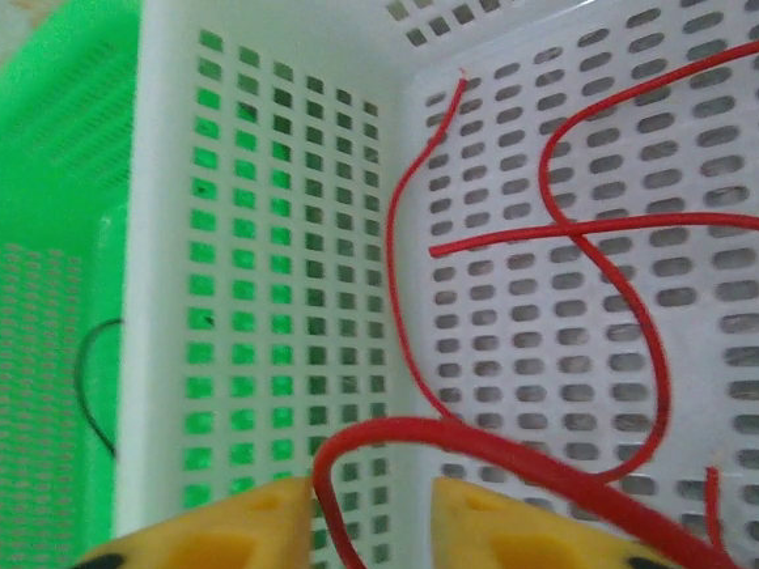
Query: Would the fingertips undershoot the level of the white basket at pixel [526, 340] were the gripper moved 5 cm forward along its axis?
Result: Yes
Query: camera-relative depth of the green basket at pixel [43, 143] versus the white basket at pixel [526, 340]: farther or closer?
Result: Farther
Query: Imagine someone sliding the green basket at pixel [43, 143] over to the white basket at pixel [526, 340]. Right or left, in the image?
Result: Right
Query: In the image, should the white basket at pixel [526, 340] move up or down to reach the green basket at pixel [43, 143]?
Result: Up
